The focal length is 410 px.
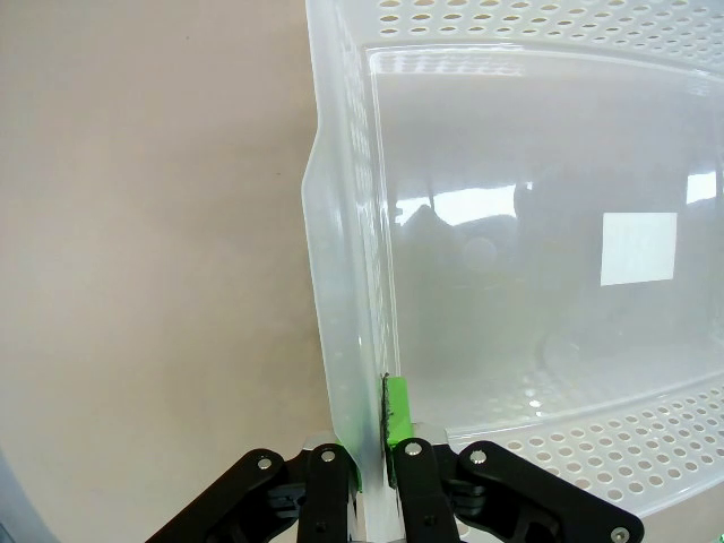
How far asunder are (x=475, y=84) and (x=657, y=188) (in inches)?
4.63

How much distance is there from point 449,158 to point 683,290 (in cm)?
16.8

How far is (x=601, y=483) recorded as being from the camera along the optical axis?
0.168 metres

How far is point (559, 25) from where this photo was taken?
139 millimetres

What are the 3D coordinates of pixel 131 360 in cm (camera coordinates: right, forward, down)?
(-12.6, 20.8, 4.5)

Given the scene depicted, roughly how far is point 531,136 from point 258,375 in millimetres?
182

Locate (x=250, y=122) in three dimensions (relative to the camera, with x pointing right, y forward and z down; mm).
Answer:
(-47, 175, -72)

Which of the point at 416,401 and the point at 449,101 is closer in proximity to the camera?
the point at 449,101

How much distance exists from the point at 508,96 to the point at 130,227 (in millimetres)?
196

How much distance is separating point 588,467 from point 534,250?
12.3 cm

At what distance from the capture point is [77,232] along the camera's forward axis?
0.617 ft

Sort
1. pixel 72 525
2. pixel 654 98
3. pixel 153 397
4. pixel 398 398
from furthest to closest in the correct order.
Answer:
1. pixel 72 525
2. pixel 153 397
3. pixel 654 98
4. pixel 398 398

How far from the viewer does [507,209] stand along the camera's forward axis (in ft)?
0.599

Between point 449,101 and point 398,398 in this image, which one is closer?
point 398,398

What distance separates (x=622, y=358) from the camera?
0.667 ft

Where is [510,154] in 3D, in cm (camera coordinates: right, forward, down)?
(7.4, 17.6, -5.9)

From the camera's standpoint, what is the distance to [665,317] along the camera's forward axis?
0.644 ft

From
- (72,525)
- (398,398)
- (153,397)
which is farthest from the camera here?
(72,525)

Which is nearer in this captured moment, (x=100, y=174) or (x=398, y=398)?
(x=398, y=398)

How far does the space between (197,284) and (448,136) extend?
0.140 metres

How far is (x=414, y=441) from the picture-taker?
103 millimetres

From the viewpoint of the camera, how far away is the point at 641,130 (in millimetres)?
170

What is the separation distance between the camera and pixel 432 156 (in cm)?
17.8
